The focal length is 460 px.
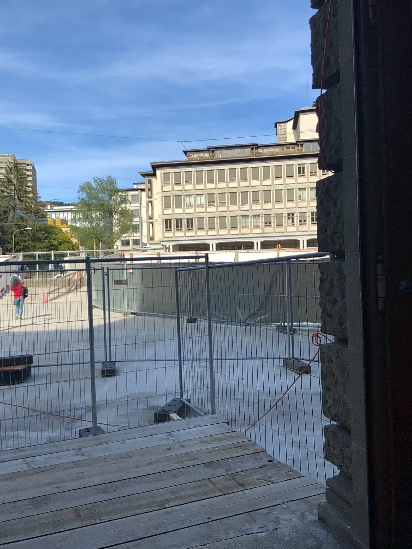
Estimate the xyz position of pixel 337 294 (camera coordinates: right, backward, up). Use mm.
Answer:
(774, -2691, -149)

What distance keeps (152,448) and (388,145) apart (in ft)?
10.7

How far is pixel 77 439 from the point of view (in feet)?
14.6

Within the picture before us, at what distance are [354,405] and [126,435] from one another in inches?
109

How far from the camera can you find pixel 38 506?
3.12m

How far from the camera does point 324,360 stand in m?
2.86

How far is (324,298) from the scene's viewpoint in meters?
2.85

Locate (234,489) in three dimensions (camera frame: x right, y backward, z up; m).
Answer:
(0.20, -3.26, -1.57)

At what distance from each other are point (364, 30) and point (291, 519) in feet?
8.97

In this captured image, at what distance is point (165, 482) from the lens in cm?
339

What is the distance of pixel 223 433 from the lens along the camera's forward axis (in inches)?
173

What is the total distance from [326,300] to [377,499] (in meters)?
1.17

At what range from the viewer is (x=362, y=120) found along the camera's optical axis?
199cm

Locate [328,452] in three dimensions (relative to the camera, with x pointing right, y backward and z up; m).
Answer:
(0.77, -2.86, -1.15)

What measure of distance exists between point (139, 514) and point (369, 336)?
6.49 ft

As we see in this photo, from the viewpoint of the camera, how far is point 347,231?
245cm

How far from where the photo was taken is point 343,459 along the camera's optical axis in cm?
260
